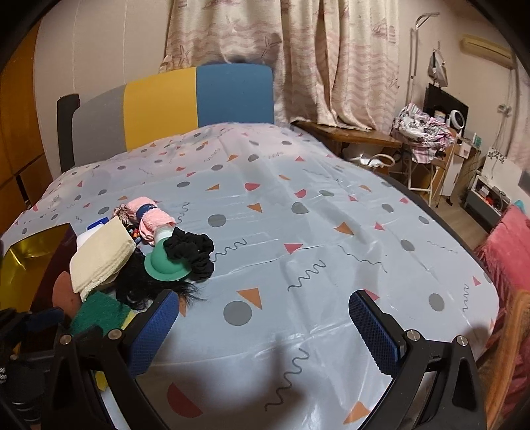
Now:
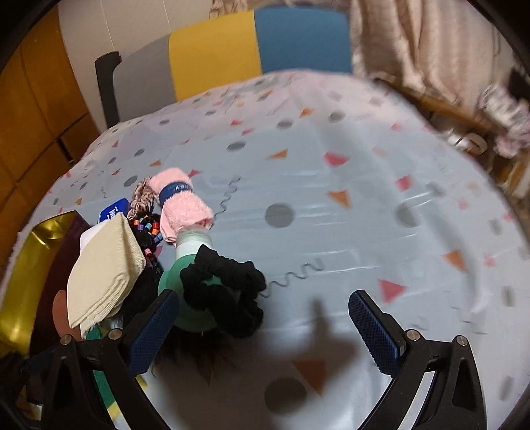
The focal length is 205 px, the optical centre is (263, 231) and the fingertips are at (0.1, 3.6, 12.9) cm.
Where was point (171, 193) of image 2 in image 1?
[146, 209]
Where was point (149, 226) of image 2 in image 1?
[132, 231]
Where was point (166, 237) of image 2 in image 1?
[145, 236]
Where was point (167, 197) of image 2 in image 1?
[144, 212]
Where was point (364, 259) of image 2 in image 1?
[273, 236]
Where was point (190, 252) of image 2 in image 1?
[166, 236]
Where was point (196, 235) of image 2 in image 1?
[168, 229]
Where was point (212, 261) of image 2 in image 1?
[182, 235]
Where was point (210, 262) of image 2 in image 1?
[181, 235]
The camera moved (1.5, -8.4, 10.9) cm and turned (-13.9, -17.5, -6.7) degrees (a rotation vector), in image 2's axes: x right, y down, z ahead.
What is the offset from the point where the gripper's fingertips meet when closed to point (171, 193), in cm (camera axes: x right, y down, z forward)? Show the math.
Match in image 1: (146, 209)
Lens distortion: too large to triangulate
Depth by eye: about 20.7 cm
Right of the camera: about -10.2 cm
Down from the camera: about -4.2 cm
Offset = (right, down, depth) - fingertips = (-10.2, -4.2, 20.7) - (0.1, 3.6, 12.9) = (-10.3, -7.8, 7.8) cm
Between the fingers? no
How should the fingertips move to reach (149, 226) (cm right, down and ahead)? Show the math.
Match in image 1: (132, 231)
Lens distortion: too large to triangulate
Depth by eye: about 19.9 cm
Right of the camera: about -12.4 cm
Down from the camera: about -0.6 cm
Offset = (right, down, depth) - fingertips = (-12.4, -0.6, 19.9) - (0.1, 3.6, 12.9) = (-12.5, -4.2, 7.0) cm
Between the fingers? no
